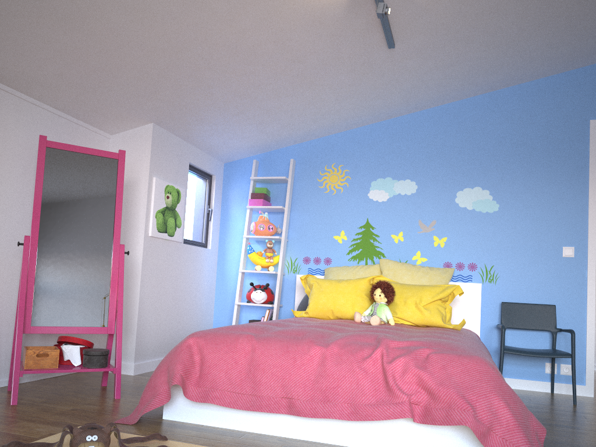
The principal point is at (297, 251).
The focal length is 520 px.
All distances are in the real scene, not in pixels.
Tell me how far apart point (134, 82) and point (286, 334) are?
185cm

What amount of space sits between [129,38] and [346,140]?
2.30 metres

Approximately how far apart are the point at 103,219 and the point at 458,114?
2971mm

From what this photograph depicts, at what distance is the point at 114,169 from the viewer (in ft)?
10.5

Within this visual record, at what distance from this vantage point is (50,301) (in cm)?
292

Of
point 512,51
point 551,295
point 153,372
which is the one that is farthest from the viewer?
point 551,295

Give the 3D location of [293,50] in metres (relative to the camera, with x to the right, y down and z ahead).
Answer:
(-0.03, -1.22, 3.13)

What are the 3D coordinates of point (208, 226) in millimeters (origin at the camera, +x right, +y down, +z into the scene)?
(-828, -233, 4778)

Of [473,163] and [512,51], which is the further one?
[473,163]

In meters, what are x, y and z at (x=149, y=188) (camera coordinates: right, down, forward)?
(-1.09, -0.46, 3.80)

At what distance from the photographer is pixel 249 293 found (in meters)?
4.44

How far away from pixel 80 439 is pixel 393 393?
1218mm

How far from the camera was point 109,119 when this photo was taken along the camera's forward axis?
12.0 feet

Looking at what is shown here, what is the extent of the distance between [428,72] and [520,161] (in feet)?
3.64

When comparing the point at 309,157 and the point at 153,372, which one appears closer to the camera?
the point at 153,372

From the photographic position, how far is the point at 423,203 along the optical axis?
4.37 meters

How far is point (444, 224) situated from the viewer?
4.30m

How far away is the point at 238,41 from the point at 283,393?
1958 mm

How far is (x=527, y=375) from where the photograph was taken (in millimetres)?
4017

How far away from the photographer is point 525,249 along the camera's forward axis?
13.4 feet

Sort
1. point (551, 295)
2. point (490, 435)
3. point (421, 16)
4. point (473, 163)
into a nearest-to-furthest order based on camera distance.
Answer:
point (490, 435) → point (421, 16) → point (551, 295) → point (473, 163)

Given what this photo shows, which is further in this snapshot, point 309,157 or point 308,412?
point 309,157

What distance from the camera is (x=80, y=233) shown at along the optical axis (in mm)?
3046
